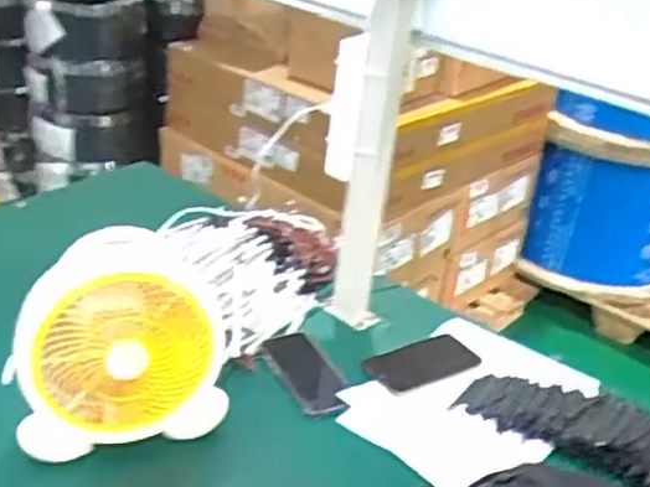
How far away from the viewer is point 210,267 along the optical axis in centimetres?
111.1

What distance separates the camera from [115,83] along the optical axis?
2.06 m

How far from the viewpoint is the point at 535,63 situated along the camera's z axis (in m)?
0.94

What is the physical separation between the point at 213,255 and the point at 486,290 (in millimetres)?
1391

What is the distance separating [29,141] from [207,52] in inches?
26.87

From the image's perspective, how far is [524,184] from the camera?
2.31m

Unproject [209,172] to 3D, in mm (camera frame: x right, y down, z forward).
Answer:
(-307, -187, 2091)

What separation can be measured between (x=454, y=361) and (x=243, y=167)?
1112 millimetres

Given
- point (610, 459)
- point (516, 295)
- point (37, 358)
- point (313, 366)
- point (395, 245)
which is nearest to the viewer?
point (37, 358)

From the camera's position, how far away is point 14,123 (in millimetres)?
2292

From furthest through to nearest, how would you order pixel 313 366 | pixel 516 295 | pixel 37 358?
pixel 516 295 > pixel 313 366 > pixel 37 358

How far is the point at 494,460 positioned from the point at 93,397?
459mm

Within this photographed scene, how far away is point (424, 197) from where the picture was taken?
1.95m

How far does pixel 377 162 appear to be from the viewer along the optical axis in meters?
1.04

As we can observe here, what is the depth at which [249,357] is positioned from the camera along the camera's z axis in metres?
1.02

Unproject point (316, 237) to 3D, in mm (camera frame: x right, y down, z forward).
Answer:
(-13, -10, 1296)

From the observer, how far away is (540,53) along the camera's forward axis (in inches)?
36.87

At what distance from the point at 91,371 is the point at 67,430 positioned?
0.259 feet

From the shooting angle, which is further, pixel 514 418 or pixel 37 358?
pixel 514 418

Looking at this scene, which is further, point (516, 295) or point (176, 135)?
point (516, 295)

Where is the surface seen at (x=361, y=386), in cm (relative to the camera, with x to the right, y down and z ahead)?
(4.5, 17.6, 98.3)

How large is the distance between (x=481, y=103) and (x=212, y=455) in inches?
53.44

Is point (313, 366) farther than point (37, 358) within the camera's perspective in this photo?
Yes
